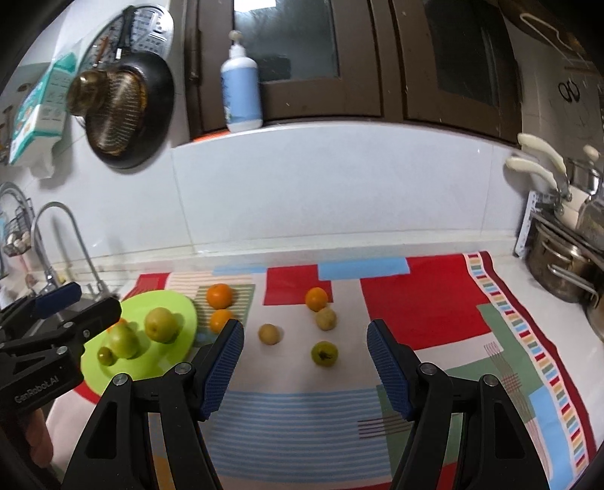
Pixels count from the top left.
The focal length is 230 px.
[request] Can you tell how far pixel <245, 105> is from the camera? I need it in metres. No need to be exact.
[reply] ~0.30 m
[request] Pixel <460, 98> to the green fruit @ <324, 353>, how far? I need it in metres. No need to be exact.
[reply] ~0.53 m
[request] Given pixel <361, 419> and the green fruit @ <324, 353>, return the one farther from the camera.
[reply] the green fruit @ <324, 353>
[request] How far into the scene is pixel <460, 98>, counting from the camera? I need it in metres. No need to be exact.
[reply] ~0.31 m
[request] Answer this for the image: pixel <376, 418> closer to the camera than pixel <184, 125>? Return a boolean.
[reply] true
[request] How far is it from pixel <361, 419> over to pixel <271, 213>? I need it in metres. No need to be exact.
[reply] ~0.33 m
[request] Work out how far pixel <327, 71> is from the camera's viewpoint. I need it in metres. No need to be exact.
[reply] ~0.32 m
[request] the depth at pixel <271, 213>? I need it in metres. No need to be exact.
[reply] ~0.38 m
